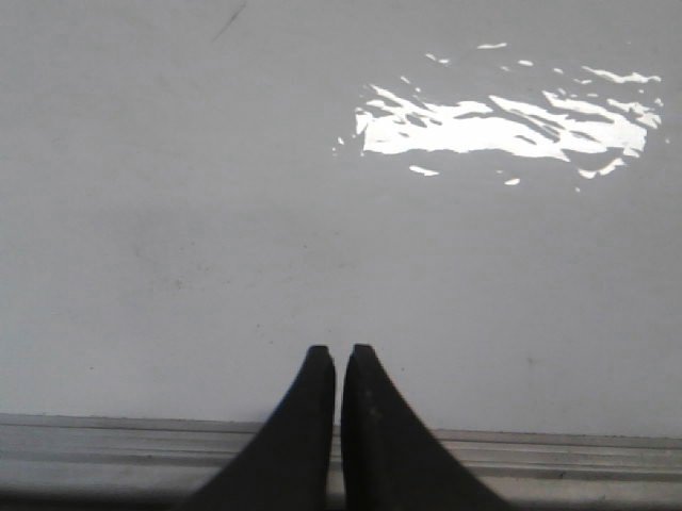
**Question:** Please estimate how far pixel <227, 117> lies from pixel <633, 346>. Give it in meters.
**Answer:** They're about 0.157 m apart.

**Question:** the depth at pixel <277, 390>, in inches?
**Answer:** It's roughly 6.7 in from the lens.

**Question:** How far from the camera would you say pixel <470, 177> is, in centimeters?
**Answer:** Around 18.3 cm.

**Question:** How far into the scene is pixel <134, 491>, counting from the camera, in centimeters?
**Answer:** I'd estimate 15.3 cm.

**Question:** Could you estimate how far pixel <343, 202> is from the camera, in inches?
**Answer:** I'd say 7.2 in.

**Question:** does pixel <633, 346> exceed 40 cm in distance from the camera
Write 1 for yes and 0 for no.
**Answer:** 0

